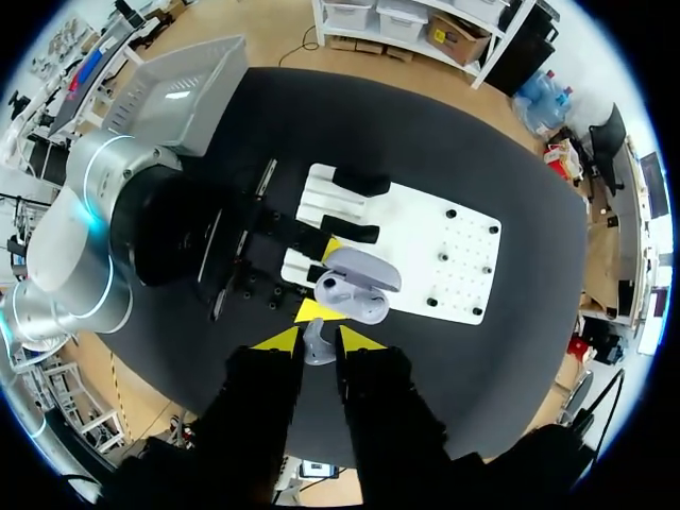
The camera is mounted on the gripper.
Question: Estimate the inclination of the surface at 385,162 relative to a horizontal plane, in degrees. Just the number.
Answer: 0

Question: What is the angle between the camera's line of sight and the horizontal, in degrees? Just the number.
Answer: 89

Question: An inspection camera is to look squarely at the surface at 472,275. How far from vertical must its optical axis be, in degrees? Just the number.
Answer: 0

